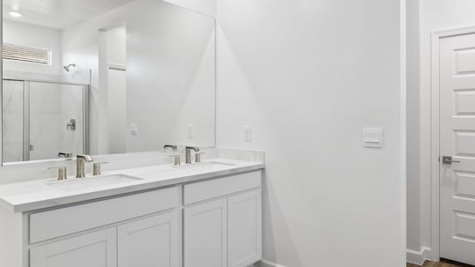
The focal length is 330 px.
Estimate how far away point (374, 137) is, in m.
2.133
